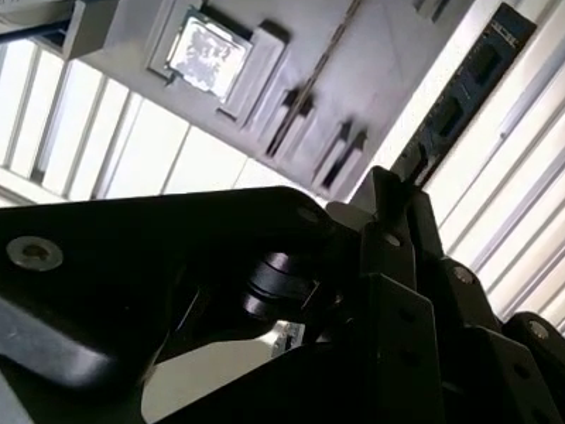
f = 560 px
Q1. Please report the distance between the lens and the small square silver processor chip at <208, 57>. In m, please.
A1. 0.296 metres

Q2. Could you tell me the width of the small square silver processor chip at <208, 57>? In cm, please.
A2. 3.6 centimetres

